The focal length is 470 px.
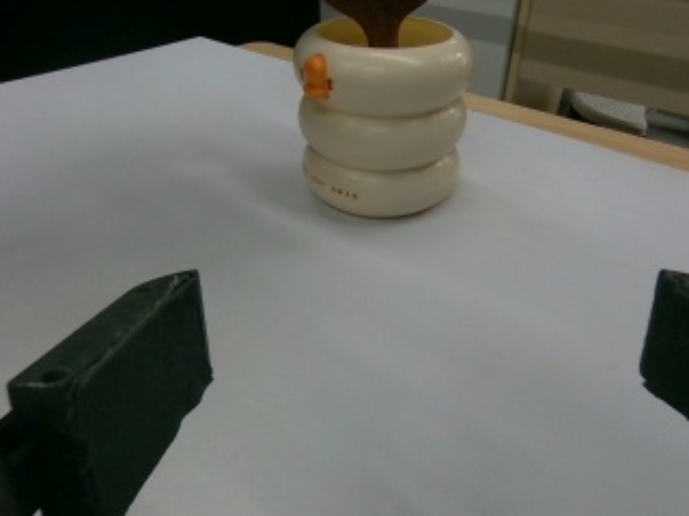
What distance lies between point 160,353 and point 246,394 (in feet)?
0.414

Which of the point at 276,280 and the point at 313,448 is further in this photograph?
the point at 276,280

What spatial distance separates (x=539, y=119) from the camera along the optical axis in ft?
1.459

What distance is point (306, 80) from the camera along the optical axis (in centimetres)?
24.2

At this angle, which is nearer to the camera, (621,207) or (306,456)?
(306,456)

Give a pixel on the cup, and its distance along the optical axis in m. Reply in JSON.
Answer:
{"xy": [380, 119], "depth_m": 0.249}

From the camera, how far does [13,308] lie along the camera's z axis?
239mm

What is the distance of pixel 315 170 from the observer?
28.8cm

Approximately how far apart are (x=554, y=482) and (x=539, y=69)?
143.3 centimetres

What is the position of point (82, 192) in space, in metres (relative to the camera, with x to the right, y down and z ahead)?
(-0.173, -0.044, 0.324)

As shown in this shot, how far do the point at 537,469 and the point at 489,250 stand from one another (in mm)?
131

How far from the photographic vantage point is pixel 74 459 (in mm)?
61

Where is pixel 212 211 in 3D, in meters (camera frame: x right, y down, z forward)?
(-0.083, -0.029, 0.302)

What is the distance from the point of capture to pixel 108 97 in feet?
1.508

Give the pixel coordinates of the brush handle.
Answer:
(377, 20)

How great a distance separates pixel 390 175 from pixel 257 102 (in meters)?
0.234

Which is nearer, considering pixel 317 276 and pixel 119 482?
pixel 119 482

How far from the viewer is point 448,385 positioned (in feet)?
0.637

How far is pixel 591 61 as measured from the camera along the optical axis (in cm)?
123.3
